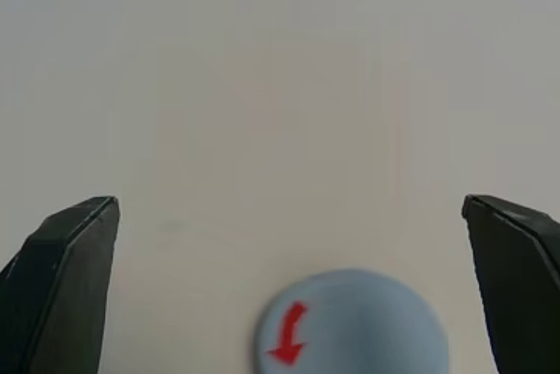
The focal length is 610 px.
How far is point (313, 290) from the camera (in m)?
0.16
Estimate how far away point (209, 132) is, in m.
0.22
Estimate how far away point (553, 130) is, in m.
0.20
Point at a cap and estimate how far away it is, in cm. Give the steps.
Position in the image: (353, 356)
Edges: (252, 357), (449, 362)
Size in pixels = √((449 - 252)² + (362 - 357)²) = 197 px
Real size ≈ 4.9 cm
Depth = focal length × real size / size in pixels = 610 × 4.9 / 197 = 15.2 cm
